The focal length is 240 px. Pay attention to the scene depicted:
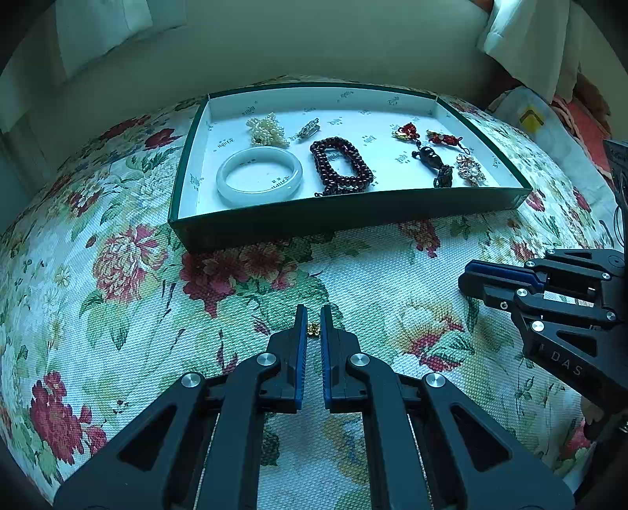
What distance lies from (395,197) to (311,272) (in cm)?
7.1

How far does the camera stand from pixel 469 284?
136 mm

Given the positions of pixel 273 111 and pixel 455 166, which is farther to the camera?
pixel 273 111

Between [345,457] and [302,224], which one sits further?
[302,224]

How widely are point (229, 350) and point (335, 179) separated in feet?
0.462

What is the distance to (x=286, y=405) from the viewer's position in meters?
0.068

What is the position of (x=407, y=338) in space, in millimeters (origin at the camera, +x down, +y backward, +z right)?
(50, -128, 55)

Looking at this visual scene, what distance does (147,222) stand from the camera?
16.1 centimetres

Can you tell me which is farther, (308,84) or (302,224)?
(308,84)

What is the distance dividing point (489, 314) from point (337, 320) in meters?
0.114

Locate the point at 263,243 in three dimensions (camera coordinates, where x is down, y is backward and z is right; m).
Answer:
(-0.006, -0.157, -0.033)

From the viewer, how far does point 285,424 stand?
99mm

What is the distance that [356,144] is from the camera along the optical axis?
0.229m

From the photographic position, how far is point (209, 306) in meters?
0.131

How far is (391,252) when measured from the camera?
160mm

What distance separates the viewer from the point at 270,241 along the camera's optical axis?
15.8 centimetres

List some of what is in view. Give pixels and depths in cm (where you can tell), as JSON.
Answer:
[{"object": "pale bangle", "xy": [259, 177]}, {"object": "tray", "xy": [353, 208], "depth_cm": 14.7}, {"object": "brooch", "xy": [471, 169], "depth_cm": 20.6}, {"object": "floral cloth", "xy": [393, 275], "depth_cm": 15.1}, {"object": "gold ornament", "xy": [313, 330]}]

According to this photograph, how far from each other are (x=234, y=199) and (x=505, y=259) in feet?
0.760
